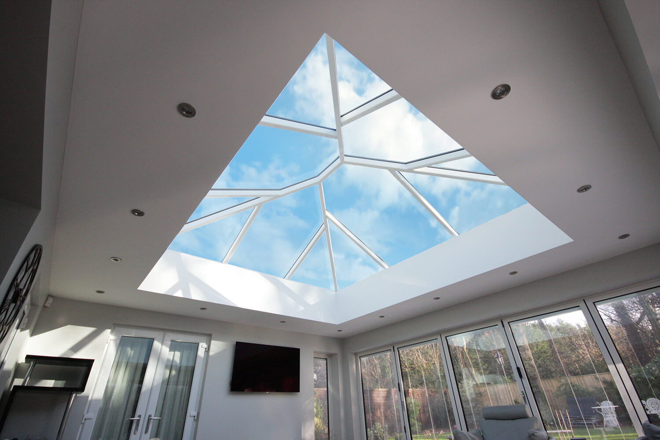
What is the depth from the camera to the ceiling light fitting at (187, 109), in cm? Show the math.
Edge pixels: (177, 109), (195, 109)
Physical size across the line of sight ~ 11.4 cm
Apparent size = 195 - 177 = 18 px
Focal length ~ 330 px
Distance = focal length * physical size / apparent size = 330 * 11.4 / 18 = 209.0 cm
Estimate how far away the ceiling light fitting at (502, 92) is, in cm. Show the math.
Edge pixels: (491, 97), (509, 85)
Physical size across the line of sight ~ 13.8 cm
Apparent size = sqrt((509 - 491)**2 + (97 - 85)**2) = 22 px
Distance = focal length * physical size / apparent size = 330 * 13.8 / 22 = 207.0 cm
